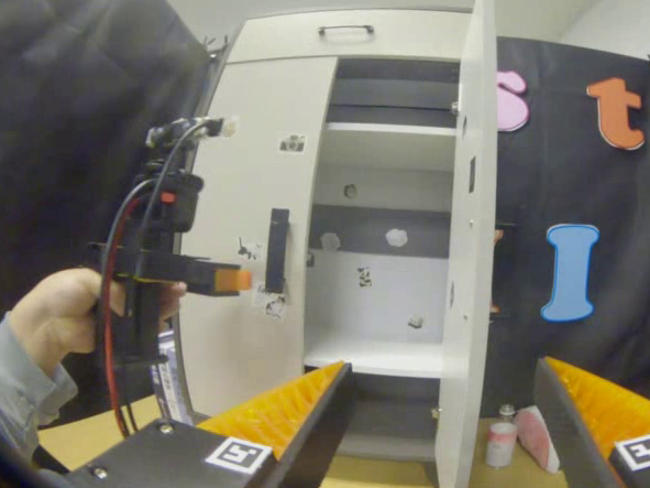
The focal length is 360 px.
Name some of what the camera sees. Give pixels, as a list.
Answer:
- grey sleeve (2,381)

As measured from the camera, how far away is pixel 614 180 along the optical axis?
74.2 centimetres

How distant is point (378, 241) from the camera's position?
2.877 feet

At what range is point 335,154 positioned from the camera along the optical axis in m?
0.795

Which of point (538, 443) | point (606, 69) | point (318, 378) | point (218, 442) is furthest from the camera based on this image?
point (606, 69)

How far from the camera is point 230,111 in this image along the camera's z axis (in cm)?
62.7

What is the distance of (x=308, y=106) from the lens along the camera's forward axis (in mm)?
587

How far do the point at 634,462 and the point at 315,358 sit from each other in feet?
1.945

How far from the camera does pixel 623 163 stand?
73.3 centimetres

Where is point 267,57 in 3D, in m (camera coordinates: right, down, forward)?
(-0.147, -0.411, 0.621)

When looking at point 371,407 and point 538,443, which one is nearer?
point 538,443

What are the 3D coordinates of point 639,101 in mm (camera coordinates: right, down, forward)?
(954, -520, 689)

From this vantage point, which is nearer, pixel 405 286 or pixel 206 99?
pixel 206 99

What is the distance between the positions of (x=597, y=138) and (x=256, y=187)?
0.947 meters

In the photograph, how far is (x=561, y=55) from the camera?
797 millimetres

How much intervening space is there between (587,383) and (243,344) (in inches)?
22.49

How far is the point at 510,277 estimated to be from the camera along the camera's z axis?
0.843 m

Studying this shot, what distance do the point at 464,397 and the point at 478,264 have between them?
161mm
